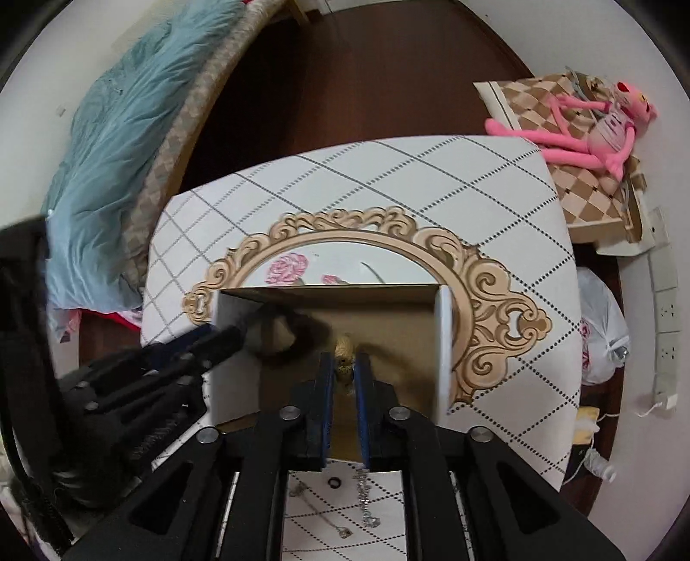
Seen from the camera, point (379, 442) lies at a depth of seven centimetres.
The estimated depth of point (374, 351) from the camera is twenty-three centimetres.
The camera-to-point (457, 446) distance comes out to six centimetres.
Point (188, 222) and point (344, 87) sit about ninety-nine centimetres from each other.
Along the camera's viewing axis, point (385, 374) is twenty-two centimetres out.
